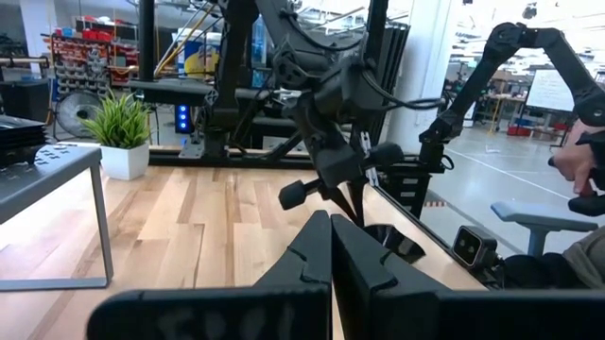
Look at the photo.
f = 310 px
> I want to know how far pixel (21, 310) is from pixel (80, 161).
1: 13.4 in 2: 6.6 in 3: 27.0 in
2: 6.6 in
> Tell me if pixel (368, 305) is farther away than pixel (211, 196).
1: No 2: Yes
1: No
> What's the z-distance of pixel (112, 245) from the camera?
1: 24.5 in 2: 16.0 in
2: 16.0 in
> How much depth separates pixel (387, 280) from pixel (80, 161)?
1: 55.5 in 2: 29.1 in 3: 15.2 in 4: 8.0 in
4: 8.0 in
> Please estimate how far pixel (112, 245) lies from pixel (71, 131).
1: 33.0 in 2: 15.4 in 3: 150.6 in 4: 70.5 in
3: 150.6 in
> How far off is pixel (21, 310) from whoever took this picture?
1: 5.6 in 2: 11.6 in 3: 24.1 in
2: 11.6 in
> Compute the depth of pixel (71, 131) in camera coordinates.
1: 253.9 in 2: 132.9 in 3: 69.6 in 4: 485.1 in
2: 132.9 in
